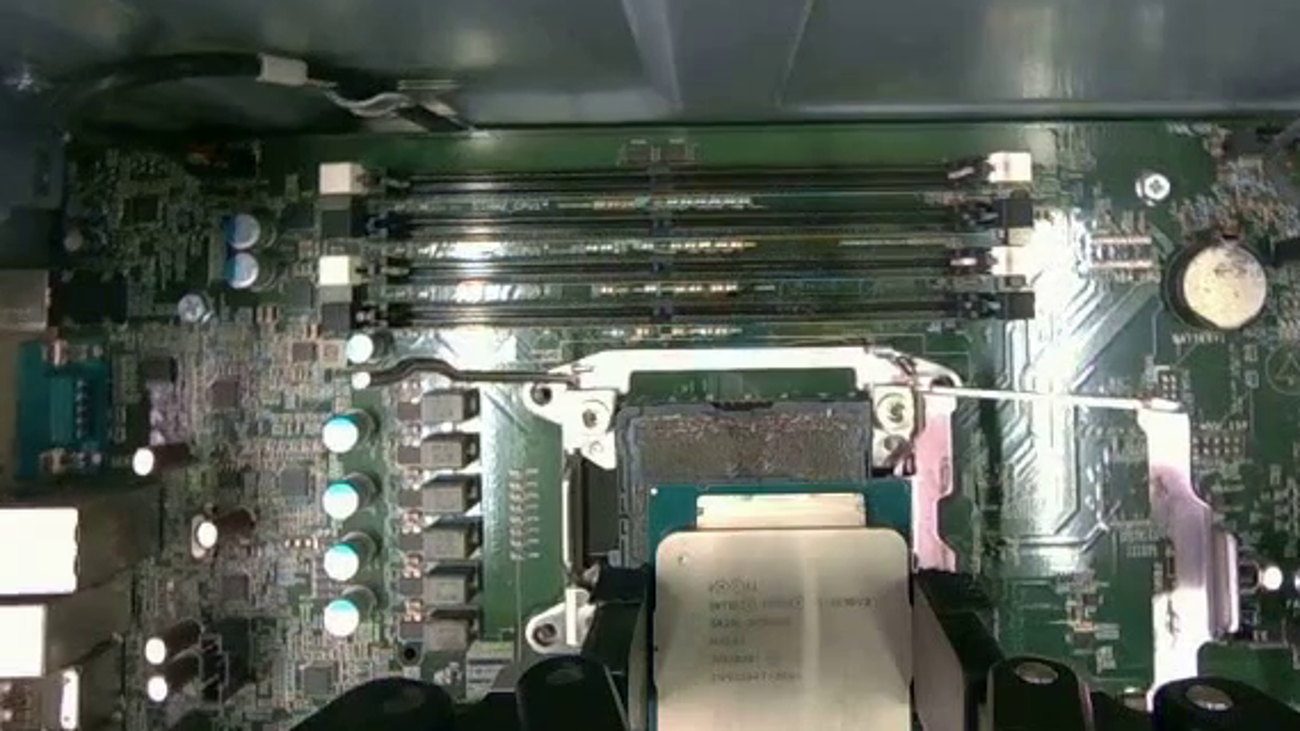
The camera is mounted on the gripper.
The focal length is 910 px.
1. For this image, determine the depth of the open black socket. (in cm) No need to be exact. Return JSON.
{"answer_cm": 21}
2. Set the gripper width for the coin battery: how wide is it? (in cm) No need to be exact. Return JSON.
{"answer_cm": 2}
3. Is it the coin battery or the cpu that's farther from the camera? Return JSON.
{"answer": "coin battery"}
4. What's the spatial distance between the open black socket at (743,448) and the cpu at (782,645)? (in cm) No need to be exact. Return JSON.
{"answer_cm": 6}
